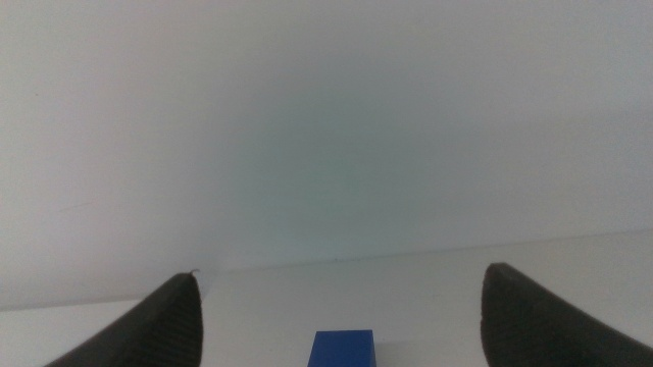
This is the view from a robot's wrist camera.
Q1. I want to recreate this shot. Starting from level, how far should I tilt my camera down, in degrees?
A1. 17

